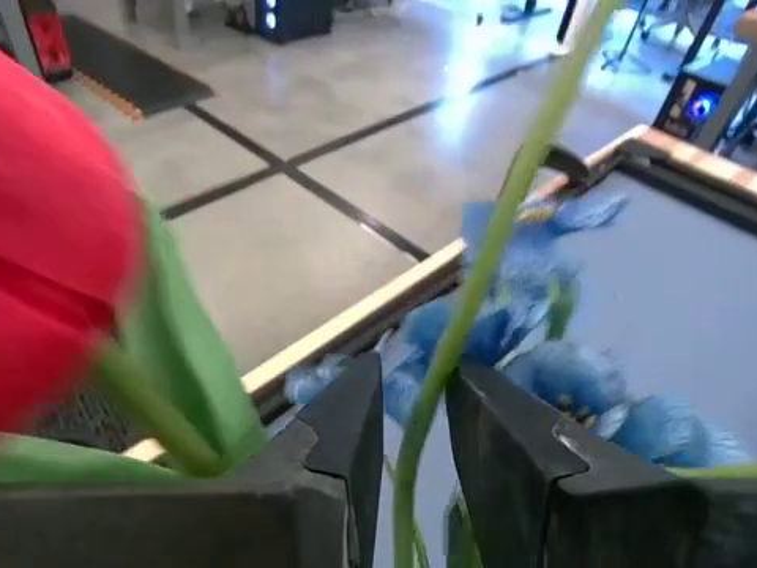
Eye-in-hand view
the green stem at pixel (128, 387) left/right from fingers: Left by 5.1 centimeters.
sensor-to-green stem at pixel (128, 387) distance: 8.7 centimeters.
